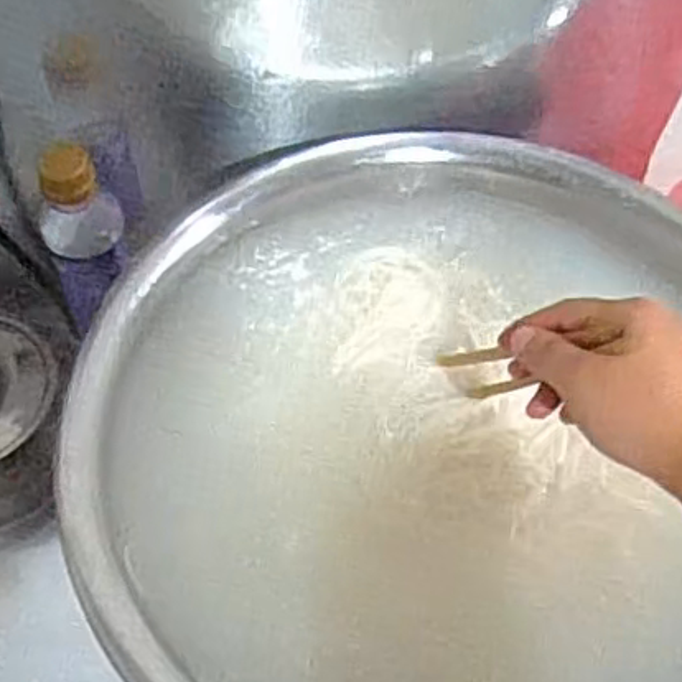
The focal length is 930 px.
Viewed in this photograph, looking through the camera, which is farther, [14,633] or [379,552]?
[14,633]

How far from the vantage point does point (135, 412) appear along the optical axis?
52.2 centimetres

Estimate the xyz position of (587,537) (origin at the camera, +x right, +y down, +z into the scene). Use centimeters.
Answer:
(12.8, 10.3, 48.5)

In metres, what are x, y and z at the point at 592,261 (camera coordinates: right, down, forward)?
(0.157, -0.050, 0.592)

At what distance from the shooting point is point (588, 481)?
0.500 m

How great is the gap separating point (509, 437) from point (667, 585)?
11.0cm

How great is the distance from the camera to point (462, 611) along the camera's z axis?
18.35 inches

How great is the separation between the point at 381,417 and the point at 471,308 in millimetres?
101

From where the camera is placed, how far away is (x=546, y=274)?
596 mm

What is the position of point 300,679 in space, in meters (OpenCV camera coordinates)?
(-0.020, 0.165, 0.445)

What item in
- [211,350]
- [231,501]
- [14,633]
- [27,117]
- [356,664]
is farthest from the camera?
[14,633]

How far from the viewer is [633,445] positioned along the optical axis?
391 mm

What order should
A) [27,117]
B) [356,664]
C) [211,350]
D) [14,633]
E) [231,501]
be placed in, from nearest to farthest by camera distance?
[356,664]
[231,501]
[211,350]
[27,117]
[14,633]

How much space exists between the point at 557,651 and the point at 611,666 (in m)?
0.027

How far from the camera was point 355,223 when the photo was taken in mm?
601

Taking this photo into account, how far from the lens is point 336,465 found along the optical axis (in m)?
0.514

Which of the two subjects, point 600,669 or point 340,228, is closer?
point 600,669

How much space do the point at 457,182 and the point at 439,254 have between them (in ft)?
0.161

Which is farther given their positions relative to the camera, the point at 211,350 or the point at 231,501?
the point at 211,350

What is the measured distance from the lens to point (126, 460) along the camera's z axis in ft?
1.655

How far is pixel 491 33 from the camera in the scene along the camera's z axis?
74.5 cm

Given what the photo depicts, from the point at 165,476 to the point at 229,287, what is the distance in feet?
0.424

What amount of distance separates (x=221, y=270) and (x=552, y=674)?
29.9 centimetres
